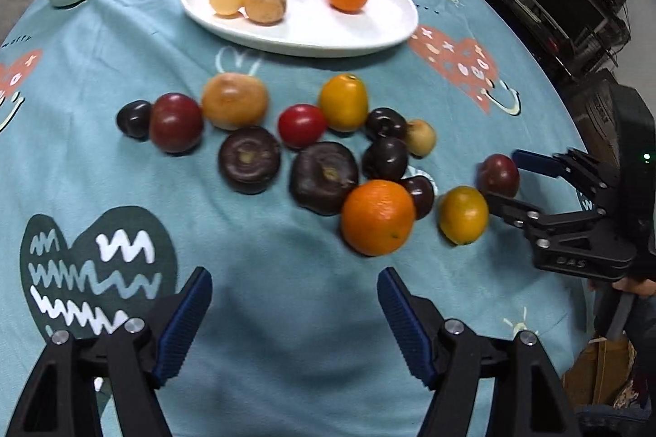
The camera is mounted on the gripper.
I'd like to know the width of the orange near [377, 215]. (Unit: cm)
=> ~4.6 cm
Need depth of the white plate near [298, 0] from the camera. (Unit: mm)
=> ~250 mm
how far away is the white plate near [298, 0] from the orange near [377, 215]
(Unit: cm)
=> ~25.3 cm
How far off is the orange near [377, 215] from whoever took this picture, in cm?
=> ~14.0 cm
